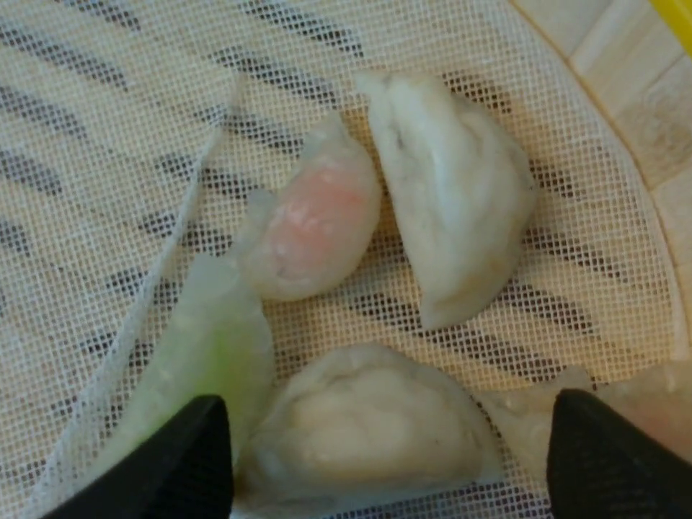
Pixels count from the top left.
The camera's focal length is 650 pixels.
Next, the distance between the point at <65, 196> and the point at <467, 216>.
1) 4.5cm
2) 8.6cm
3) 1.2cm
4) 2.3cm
2
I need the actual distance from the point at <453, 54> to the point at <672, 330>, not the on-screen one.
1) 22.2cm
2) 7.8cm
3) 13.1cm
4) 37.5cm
2
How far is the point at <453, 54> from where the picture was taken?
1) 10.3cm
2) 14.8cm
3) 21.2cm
2
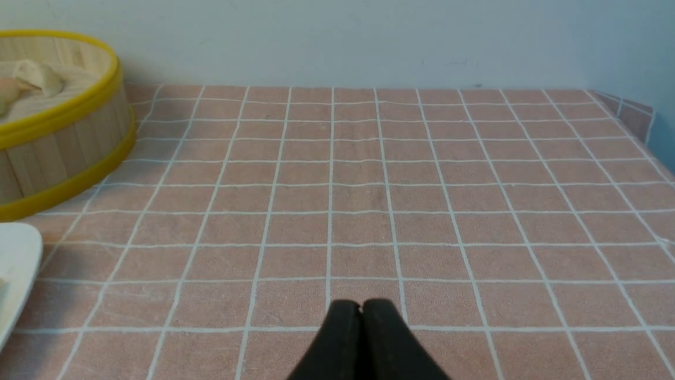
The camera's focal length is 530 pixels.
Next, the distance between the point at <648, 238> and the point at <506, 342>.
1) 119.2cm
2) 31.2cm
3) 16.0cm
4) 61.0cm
3
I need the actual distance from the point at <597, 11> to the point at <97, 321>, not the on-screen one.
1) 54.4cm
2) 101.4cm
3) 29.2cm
1
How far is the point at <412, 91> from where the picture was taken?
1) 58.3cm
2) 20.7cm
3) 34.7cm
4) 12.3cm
1
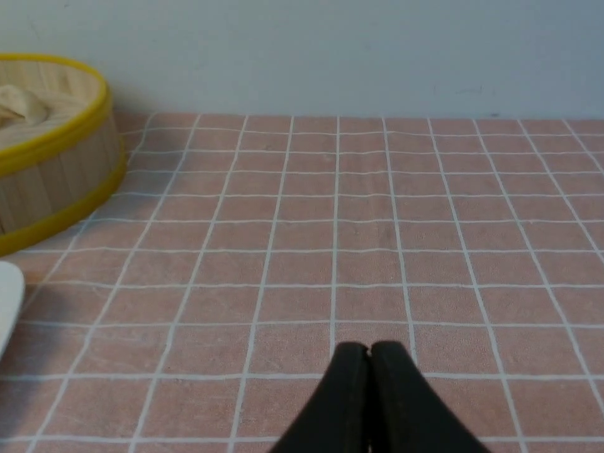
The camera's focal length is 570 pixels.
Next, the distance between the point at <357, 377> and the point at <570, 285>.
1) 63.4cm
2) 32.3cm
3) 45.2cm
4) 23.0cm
2
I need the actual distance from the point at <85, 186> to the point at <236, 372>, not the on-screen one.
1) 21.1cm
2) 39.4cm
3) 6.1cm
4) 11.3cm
1
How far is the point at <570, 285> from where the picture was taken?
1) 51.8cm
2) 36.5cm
2
